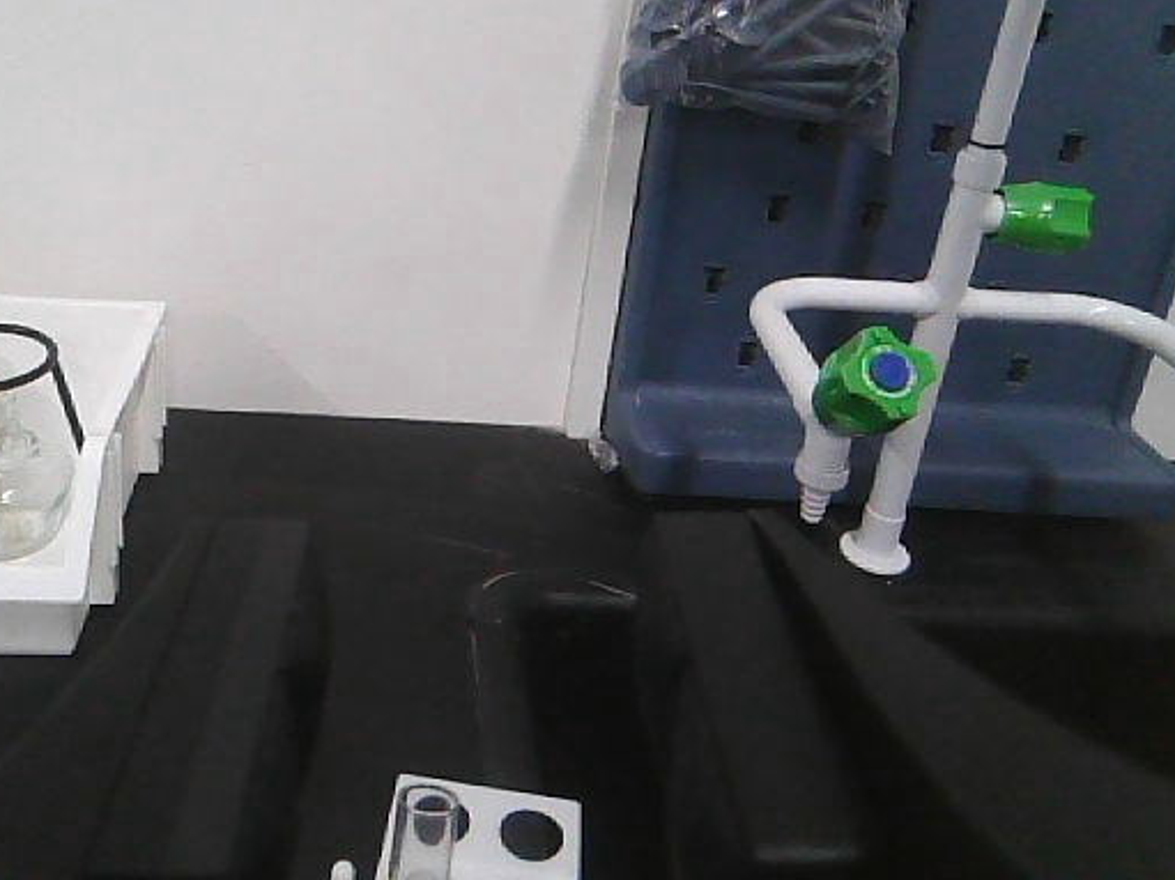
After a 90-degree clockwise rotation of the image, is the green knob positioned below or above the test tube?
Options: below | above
below
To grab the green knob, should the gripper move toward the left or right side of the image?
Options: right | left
right
